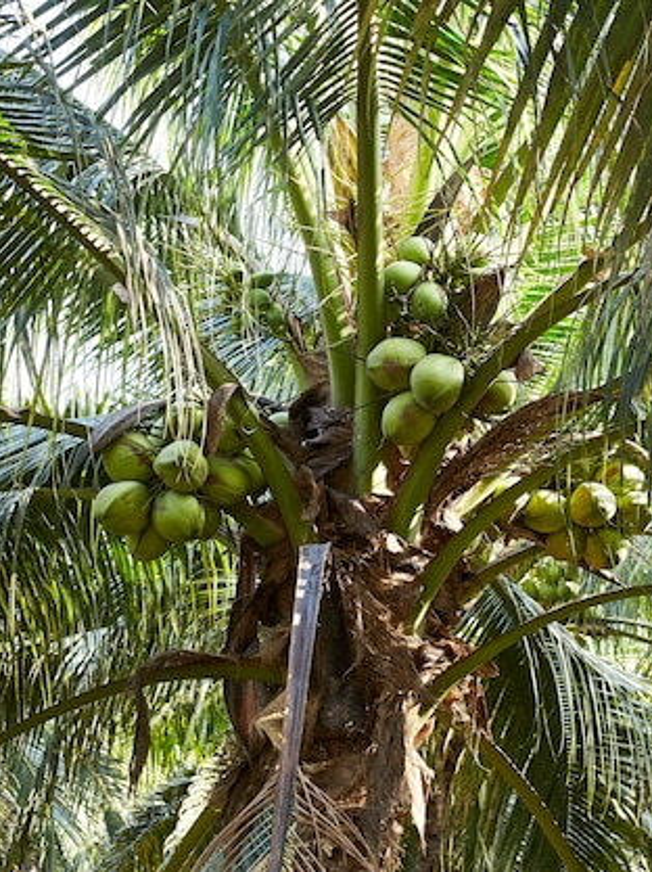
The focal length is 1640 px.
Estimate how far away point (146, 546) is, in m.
3.084
